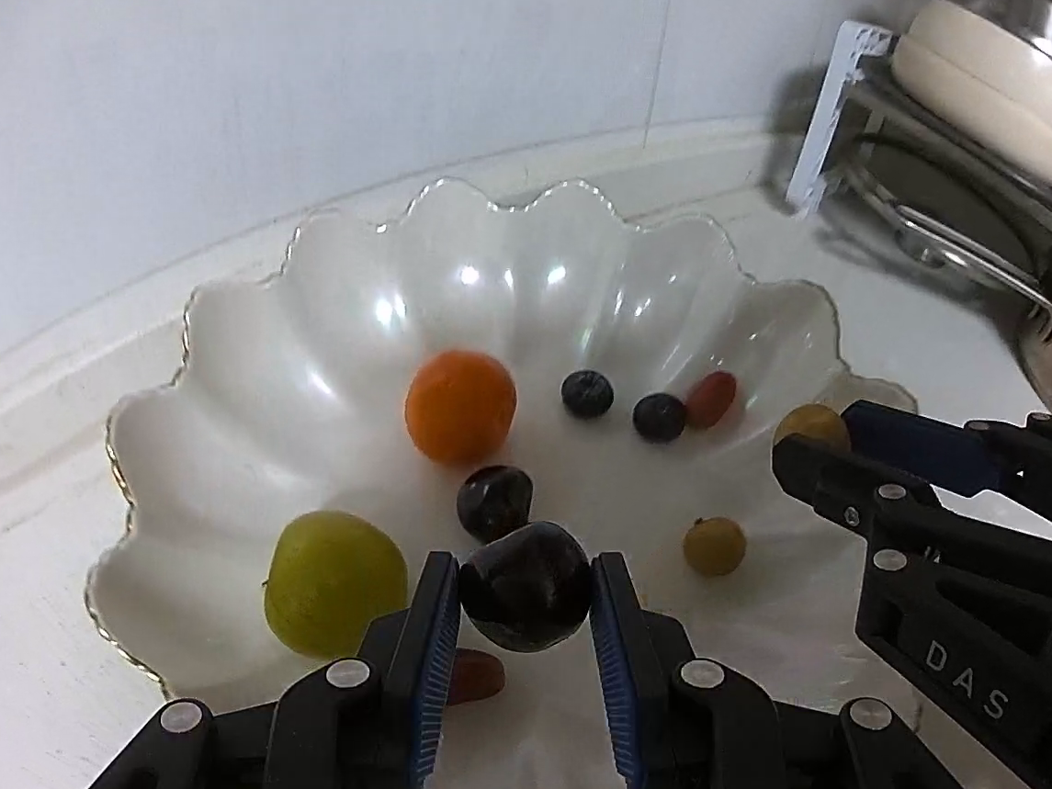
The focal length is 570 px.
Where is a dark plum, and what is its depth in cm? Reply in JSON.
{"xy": [527, 586], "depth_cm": 11.2}
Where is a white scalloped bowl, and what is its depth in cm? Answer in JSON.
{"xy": [277, 420], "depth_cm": 21.6}
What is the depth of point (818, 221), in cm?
39.5
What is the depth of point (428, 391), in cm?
20.1
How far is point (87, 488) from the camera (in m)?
0.215
